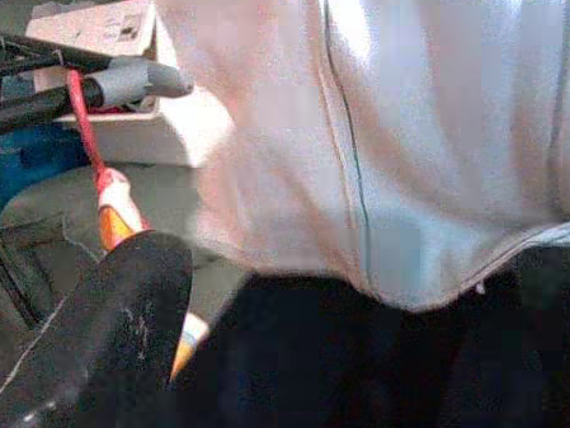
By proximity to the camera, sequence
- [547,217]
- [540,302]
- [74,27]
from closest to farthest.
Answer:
[540,302], [547,217], [74,27]

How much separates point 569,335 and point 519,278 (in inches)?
0.62

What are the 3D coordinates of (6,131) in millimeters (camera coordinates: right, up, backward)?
(-178, 53, -345)

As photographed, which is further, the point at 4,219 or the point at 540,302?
the point at 4,219

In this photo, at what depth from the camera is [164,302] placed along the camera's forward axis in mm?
86

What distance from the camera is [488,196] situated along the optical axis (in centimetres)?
11.7

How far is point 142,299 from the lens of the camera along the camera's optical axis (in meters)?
0.08

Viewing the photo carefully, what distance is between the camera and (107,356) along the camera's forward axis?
6.4 cm

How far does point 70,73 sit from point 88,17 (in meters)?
0.59

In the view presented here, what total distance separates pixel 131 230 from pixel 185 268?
12.02 inches

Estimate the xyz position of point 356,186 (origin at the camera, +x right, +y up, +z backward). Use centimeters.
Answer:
(1.9, 0.7, -13.7)

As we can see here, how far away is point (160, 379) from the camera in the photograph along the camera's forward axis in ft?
0.27

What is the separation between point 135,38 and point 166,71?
464 millimetres

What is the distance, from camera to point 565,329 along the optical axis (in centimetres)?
8.2

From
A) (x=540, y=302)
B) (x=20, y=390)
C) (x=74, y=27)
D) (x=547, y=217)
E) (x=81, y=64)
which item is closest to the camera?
(x=20, y=390)

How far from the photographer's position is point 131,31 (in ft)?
2.73

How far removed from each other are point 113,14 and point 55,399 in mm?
910

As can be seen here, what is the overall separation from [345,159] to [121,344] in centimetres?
8.3

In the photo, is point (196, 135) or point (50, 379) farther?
point (196, 135)

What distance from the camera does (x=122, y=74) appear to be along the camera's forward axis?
39.9 cm

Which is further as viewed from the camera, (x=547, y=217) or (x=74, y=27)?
(x=74, y=27)

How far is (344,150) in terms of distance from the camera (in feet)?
0.44

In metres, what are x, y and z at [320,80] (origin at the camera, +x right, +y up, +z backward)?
(0.009, 0.033, -0.127)
